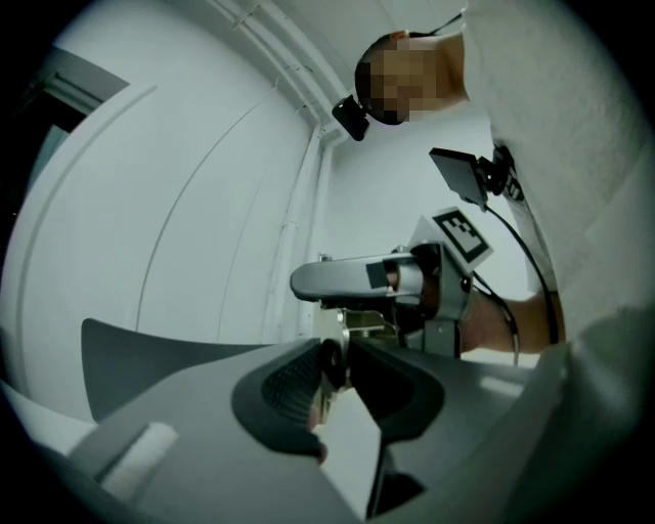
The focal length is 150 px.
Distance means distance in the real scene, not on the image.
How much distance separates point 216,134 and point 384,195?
1.142m

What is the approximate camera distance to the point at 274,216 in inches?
32.12

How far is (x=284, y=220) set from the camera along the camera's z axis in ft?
2.836

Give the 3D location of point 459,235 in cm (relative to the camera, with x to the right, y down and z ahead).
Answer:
(11.2, -2.2, 10.9)

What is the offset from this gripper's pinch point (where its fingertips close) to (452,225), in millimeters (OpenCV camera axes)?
(103, -85, 4)

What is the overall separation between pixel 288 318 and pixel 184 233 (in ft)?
1.999

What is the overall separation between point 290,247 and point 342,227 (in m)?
0.560

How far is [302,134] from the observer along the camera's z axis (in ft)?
3.652

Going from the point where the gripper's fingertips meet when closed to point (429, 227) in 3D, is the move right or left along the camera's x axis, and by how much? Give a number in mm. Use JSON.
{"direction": "right", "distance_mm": 80}

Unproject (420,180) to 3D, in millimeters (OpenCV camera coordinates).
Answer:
(693, -609, 991)

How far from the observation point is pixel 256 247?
2.308ft

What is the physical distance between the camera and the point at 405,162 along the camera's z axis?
111.7 cm

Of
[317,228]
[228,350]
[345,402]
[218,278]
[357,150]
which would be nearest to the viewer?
[228,350]

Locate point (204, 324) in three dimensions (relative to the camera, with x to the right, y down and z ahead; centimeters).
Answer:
(-46.3, 23.9, 46.2)

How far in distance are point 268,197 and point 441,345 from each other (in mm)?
916

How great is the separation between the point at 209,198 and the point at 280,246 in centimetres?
40.6

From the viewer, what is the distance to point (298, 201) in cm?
86.5

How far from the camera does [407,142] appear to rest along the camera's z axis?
1.189 m

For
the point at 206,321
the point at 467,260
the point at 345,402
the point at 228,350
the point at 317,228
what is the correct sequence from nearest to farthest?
1. the point at 467,260
2. the point at 228,350
3. the point at 206,321
4. the point at 345,402
5. the point at 317,228

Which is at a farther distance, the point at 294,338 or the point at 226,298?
the point at 294,338

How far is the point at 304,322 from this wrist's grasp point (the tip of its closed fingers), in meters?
0.728

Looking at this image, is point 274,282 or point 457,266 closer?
point 457,266

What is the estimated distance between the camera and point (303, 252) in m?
0.953

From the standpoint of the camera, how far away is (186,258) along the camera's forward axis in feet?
1.467

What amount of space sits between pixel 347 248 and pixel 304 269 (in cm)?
97.8

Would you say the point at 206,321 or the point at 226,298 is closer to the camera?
the point at 206,321

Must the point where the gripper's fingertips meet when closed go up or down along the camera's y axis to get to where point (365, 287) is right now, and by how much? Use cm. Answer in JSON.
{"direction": "up", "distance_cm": 3.4}
